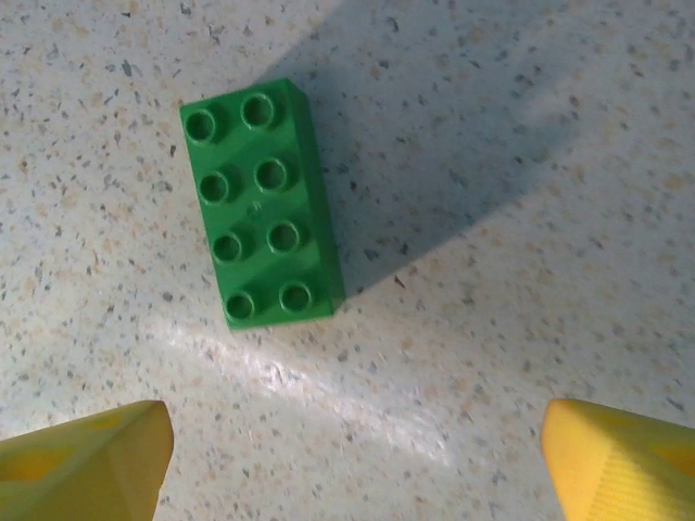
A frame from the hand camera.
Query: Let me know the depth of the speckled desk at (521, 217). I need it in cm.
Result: 12.0
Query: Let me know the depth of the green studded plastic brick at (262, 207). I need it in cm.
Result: 11.2
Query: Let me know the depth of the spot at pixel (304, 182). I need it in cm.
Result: 10.9
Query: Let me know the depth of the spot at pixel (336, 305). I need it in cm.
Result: 11.8
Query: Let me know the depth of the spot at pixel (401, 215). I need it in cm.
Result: 12.6
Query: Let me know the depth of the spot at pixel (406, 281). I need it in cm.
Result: 12.8
